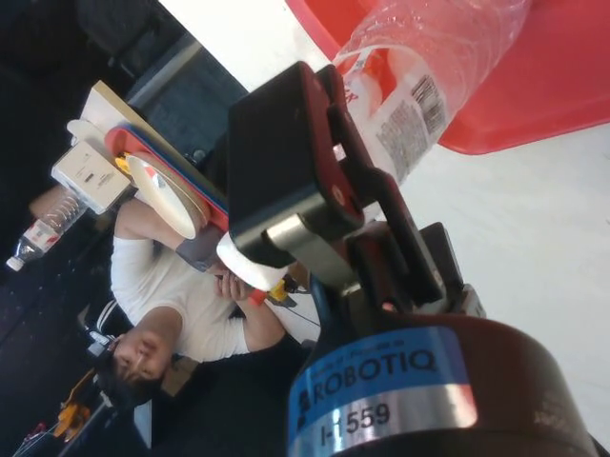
* **camera-to-spot at (122, 219) distance:** 1.76 m
* **camera-to-spot at (89, 229) distance:** 4.58 m
* **camera-to-spot at (488, 124) distance:** 0.43 m
* **camera-to-spot at (60, 352) distance:** 4.12 m
* **camera-to-spot at (67, 170) distance:** 1.33 m
* **camera-to-spot at (396, 21) distance:** 0.28 m
* **estimated depth of the spot at (121, 116):** 1.20 m
* **spatial distance the spot at (396, 21) to the spot at (122, 219):** 1.60 m
